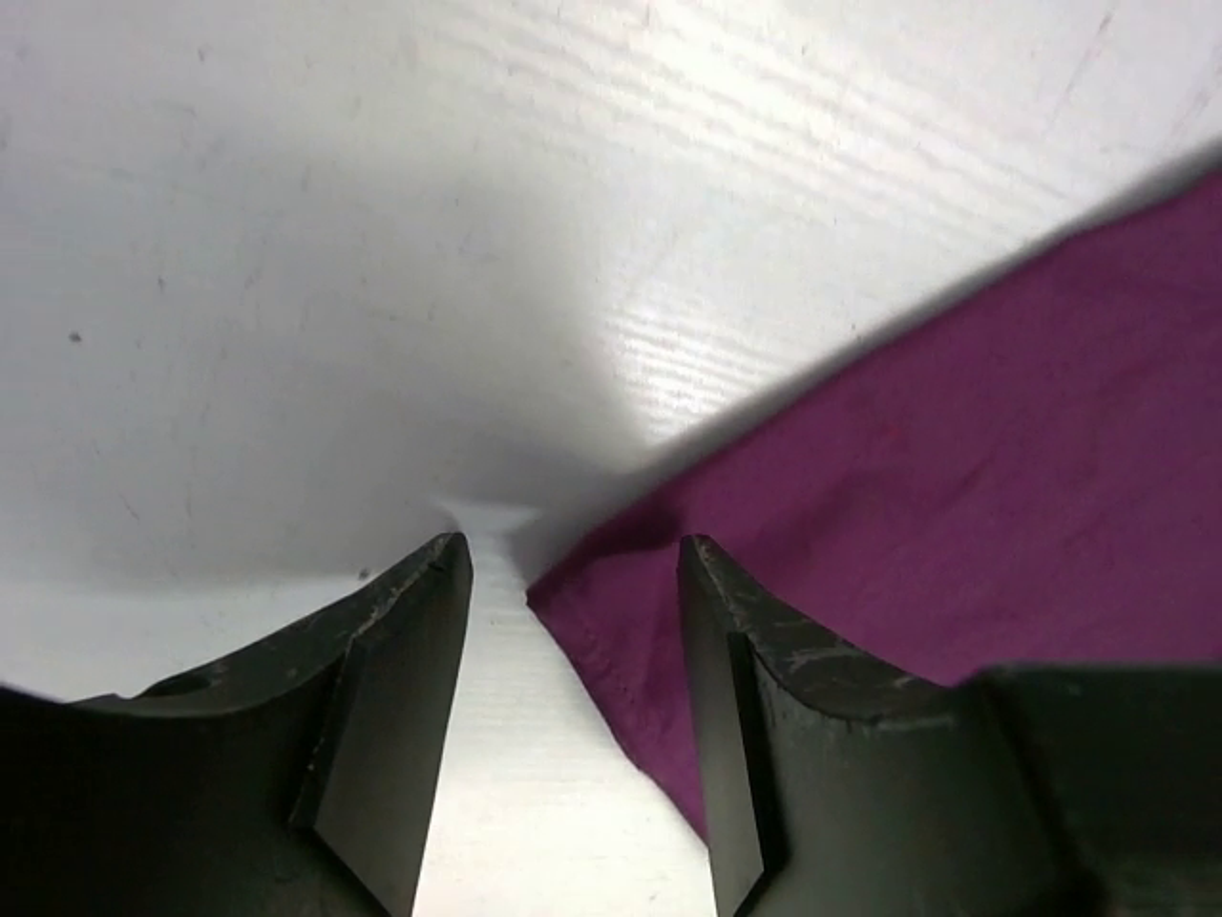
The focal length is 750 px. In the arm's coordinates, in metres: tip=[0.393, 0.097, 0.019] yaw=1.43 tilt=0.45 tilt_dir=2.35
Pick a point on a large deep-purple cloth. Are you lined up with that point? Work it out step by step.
Large deep-purple cloth: pixel (995, 491)
Where the gripper would land: (562, 532)
Error right in the image ~ 0.107 m
Error up in the image ~ -0.007 m, ignoring height (the point only appears above the landing spot because of the viewpoint)
Image right, in the arm's axes = (cos(yaw), sin(yaw)) = (cos(1.43), sin(1.43)) = (0.140, 0.990)
Image up, in the arm's axes = (-sin(yaw), cos(yaw)) = (-0.990, 0.140)
Move = error right * image right + error up * image up = 0.107 * (0.140, 0.990) + (-0.007) * (-0.990, 0.140) = (0.022, 0.105) m
Target = tip + move = (0.393, 0.097) + (0.022, 0.105) = (0.415, 0.202) m
Length of the move = sqrt(0.022**2 + 0.105**2) = 0.107 m
Lined up (within 0.02 m)? 0.107 >= 0.02, so no
